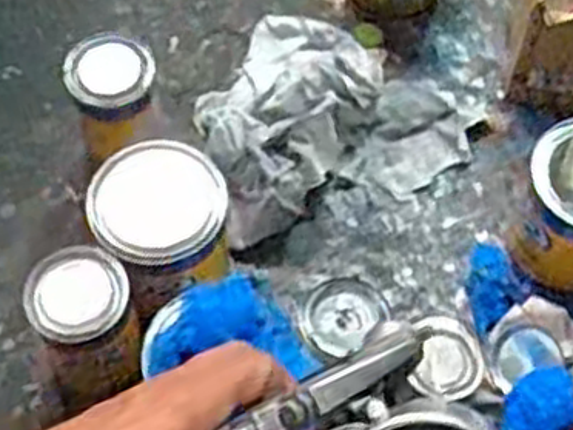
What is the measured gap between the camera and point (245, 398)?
1.531 feet

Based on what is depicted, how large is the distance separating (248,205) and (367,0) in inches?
11.74

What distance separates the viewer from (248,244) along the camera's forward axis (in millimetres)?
896

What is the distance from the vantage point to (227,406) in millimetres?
459

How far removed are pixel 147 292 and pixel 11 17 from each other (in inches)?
15.39

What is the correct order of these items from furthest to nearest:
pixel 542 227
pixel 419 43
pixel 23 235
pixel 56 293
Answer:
pixel 419 43 → pixel 23 235 → pixel 542 227 → pixel 56 293

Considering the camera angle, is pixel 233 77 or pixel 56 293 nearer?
pixel 56 293

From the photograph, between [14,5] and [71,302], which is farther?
[14,5]

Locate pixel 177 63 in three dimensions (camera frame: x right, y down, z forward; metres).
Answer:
(-0.107, -0.149, 0.987)

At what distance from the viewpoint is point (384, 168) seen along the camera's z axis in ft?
3.083

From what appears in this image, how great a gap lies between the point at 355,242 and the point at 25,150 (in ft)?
1.057

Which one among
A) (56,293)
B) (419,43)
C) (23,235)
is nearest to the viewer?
(56,293)

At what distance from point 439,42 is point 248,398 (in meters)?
0.627

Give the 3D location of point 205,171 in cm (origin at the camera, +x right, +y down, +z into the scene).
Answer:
(-6.4, -3.4, 79.4)

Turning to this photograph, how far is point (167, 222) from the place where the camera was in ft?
2.529

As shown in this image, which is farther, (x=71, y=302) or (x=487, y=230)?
(x=487, y=230)

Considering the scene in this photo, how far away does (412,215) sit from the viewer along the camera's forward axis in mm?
926

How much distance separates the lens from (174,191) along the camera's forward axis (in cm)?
78.4

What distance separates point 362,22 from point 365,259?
26.6 centimetres

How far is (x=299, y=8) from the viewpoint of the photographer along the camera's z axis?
3.419 ft

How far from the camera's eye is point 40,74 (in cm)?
98.1

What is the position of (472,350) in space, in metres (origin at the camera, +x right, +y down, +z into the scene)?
(0.145, 0.106, 0.785)

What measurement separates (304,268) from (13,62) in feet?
1.172
